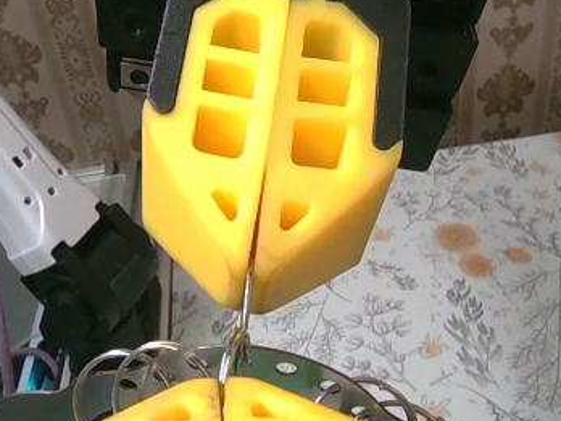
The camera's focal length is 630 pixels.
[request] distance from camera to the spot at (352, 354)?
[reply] Along the camera's viewing axis, the spot at (352, 354) is 52.0 cm out.
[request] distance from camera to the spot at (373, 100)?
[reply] Along the camera's viewing axis, the spot at (373, 100) is 12.6 cm out.
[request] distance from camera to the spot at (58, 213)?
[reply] Along the camera's viewing axis, the spot at (58, 213) is 41.1 cm out.
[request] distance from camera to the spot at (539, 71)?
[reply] Along the camera's viewing axis, the spot at (539, 71) is 77.1 cm out.
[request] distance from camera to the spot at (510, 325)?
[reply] Along the camera's viewing axis, the spot at (510, 325) is 53.0 cm out.
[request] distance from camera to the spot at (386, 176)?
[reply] Along the camera's viewing axis, the spot at (386, 176) is 12.2 cm out.
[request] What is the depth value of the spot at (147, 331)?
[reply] In this image, the depth of the spot at (147, 331) is roughly 49.0 cm.
